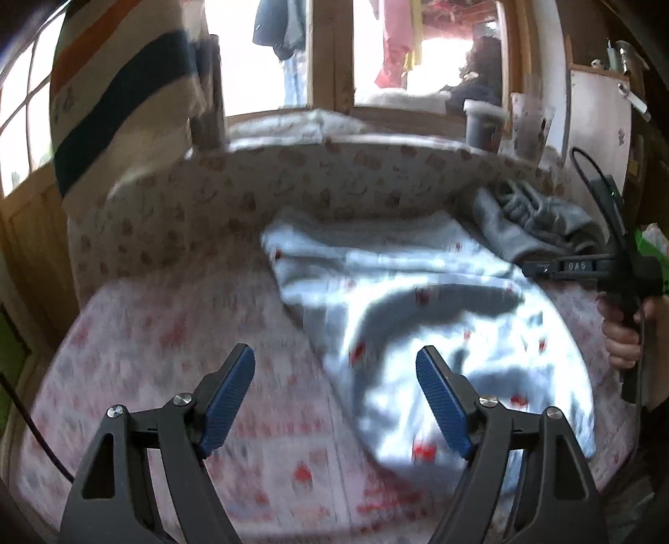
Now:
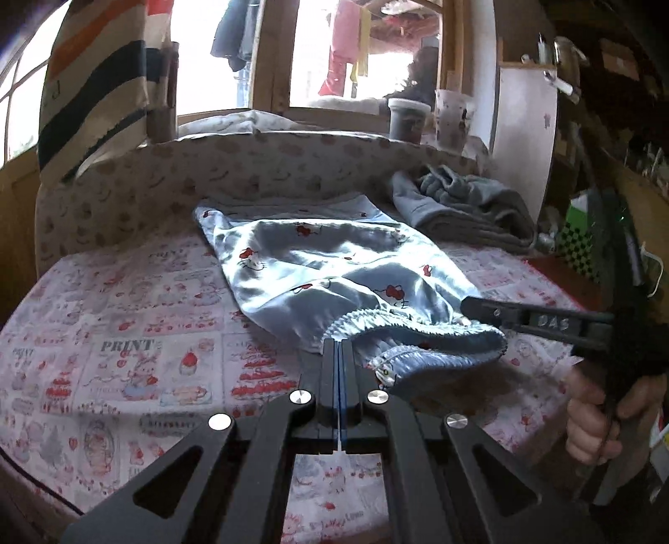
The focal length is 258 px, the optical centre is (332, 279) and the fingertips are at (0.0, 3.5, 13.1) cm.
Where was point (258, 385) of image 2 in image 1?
[382, 499]
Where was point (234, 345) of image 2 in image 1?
[351, 456]
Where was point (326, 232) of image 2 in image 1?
[444, 297]
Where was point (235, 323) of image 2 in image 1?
[346, 426]
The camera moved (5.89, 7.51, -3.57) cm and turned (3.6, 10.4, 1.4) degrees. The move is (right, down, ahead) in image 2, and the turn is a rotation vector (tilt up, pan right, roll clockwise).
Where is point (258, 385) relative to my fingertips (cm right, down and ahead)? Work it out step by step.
In image 1: (382, 499)
Lens distortion: too large to triangulate
Estimated depth ≈ 14.2 cm
Right of the camera ≈ -4.5 cm
Down from the camera ≈ 6.4 cm
From the fingertips = (right, down, depth) - fingertips = (-4.5, 6.4, 14.2) - (0.0, 3.5, 13.1) = (-4.5, 2.9, 1.1) cm
Between the fingers? no
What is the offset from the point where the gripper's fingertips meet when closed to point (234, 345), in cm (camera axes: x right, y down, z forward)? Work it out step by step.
In image 1: (351, 456)
Lens distortion: too large to triangulate
Estimated depth ≈ 16.6 cm
Right of the camera ≈ -6.8 cm
Down from the camera ≈ 4.6 cm
From the fingertips = (right, down, depth) - fingertips = (-6.8, 4.6, 16.6) - (0.0, 3.5, 13.1) = (-6.8, 1.1, 3.5) cm
Between the fingers? no
